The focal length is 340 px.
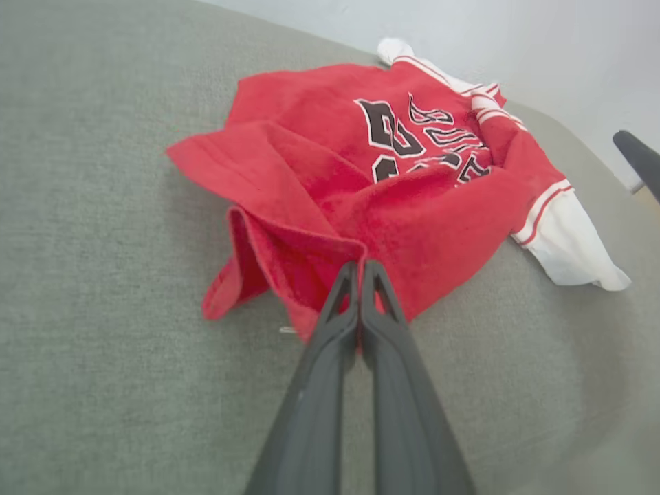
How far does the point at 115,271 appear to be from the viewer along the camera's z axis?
158 mm

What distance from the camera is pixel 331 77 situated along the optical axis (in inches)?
10.53

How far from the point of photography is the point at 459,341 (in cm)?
20.4

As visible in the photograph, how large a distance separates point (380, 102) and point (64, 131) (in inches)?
8.26

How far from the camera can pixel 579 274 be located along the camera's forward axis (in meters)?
0.264

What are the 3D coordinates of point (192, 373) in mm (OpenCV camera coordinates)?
(-60, 55, 146)

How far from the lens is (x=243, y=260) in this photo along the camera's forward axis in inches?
6.23

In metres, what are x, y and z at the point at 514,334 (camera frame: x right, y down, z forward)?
(0.131, 0.062, 0.224)

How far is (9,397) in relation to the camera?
12.2cm

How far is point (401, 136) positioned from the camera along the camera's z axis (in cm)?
28.1

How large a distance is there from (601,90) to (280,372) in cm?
104.1

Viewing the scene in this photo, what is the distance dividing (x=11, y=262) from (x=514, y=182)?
0.302 metres

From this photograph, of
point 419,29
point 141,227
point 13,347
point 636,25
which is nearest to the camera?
point 13,347

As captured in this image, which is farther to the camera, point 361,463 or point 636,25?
point 636,25

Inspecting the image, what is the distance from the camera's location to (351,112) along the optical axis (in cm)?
24.1

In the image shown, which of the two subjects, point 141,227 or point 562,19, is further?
point 562,19

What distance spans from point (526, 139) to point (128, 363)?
0.363m

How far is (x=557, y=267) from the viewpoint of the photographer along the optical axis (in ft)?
0.867

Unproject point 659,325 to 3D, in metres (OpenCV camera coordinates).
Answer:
(0.335, 0.079, 0.301)

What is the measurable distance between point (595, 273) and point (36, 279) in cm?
37.3

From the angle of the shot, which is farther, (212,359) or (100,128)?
(100,128)

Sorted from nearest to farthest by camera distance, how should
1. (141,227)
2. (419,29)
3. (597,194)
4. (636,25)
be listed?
(141,227), (597,194), (419,29), (636,25)

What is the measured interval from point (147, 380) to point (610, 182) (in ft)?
2.107
